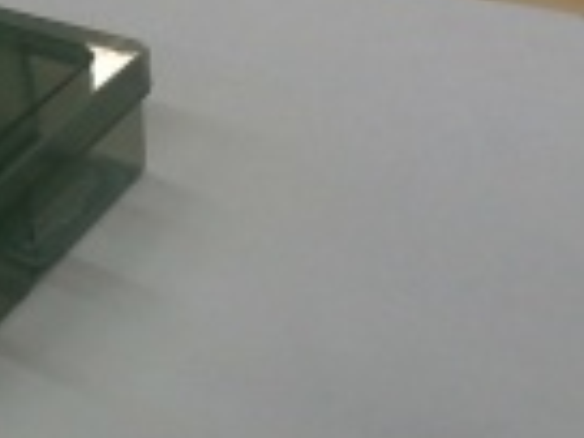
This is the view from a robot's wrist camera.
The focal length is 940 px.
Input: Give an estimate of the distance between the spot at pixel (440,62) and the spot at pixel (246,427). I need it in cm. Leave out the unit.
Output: 18.8
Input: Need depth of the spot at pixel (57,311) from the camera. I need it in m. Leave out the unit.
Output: 0.265
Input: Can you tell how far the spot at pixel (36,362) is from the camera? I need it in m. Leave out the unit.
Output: 0.249
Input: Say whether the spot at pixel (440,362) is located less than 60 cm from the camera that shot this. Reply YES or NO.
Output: YES.
